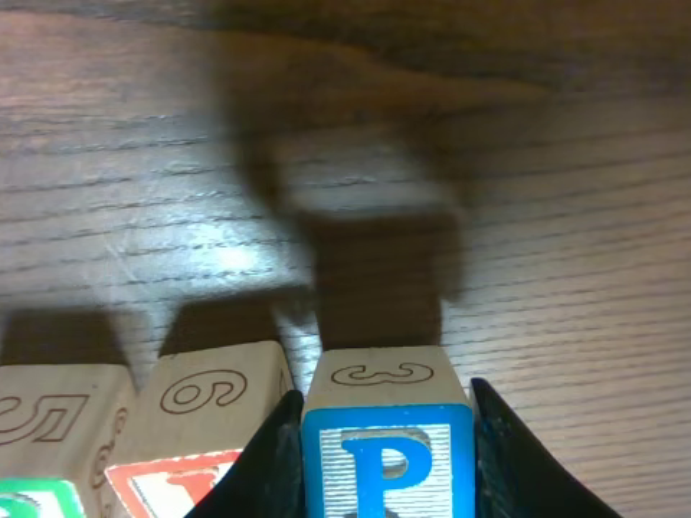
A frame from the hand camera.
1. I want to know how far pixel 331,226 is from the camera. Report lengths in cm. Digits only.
9.8
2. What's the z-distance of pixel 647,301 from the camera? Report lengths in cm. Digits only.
10.9
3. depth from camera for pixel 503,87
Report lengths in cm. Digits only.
8.5
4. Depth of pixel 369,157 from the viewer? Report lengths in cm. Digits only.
9.0
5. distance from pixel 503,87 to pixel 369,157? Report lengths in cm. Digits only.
2.8
